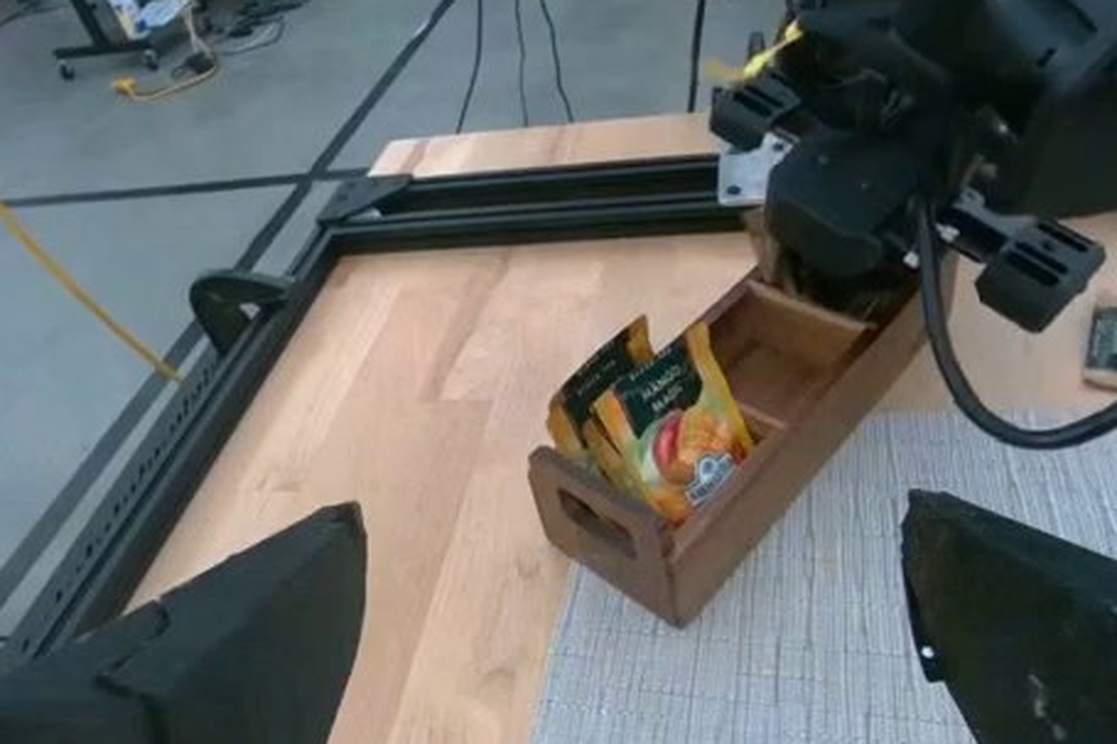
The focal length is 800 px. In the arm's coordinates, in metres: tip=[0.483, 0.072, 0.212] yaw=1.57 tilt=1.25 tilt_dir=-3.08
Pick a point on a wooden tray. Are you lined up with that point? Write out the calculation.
Wooden tray: at (764, 484)
Where the gripper would land, going straight down: below the image
Error right in the image: about 0.047 m
Error up in the image: about 0.161 m
Image right, in the arm's axes = (cos(yaw), sin(yaw)) = (cos(1.57), sin(1.57)) = (0.001, 1.000)
Image up, in the arm's axes = (-sin(yaw), cos(yaw)) = (-1.000, 0.001)
Move = error right * image right + error up * image up = 0.047 * (0.001, 1.000) + 0.161 * (-1.000, 0.001) = (-0.161, 0.047) m
Goal = tip + move = (0.483, 0.072) + (-0.161, 0.047) = (0.322, 0.119) m
Length of the move = sqrt((-0.161)^2 + 0.047^2) = 0.168 m
Lined up (within 0.02 m)? 0.168 >= 0.02, so no
